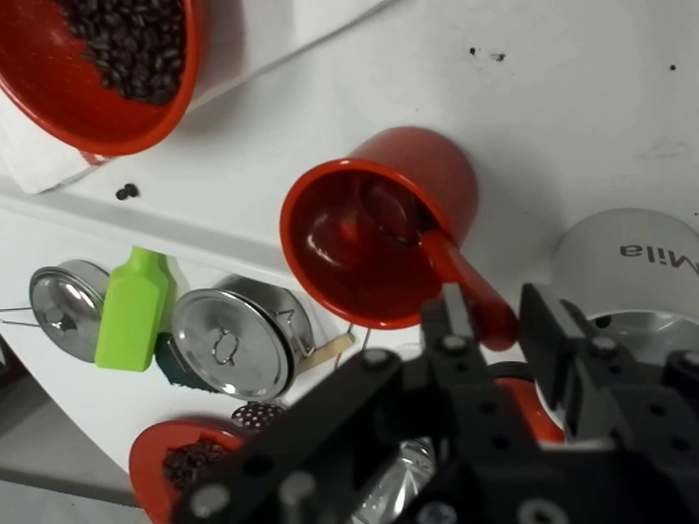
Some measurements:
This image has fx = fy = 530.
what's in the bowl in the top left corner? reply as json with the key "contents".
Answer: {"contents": "dark brown beans that look like coffee beans"}
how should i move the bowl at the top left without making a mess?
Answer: keep it level so the beans don't spill
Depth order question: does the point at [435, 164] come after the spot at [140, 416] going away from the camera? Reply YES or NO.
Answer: NO
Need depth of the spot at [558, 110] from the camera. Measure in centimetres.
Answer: 25.9 centimetres
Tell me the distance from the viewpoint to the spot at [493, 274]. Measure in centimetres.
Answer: 31.6 centimetres
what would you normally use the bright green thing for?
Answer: it looks like a silicone spatula head, normally used for scraping or spreading food.
